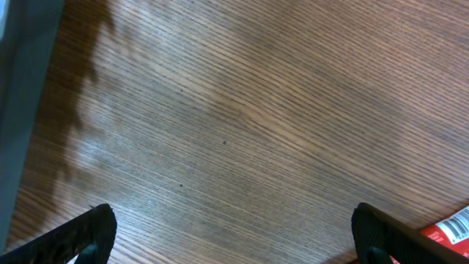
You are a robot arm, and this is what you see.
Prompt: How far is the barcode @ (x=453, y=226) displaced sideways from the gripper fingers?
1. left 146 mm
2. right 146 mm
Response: 2

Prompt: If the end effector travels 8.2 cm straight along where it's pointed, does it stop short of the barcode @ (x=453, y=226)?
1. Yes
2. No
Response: 2

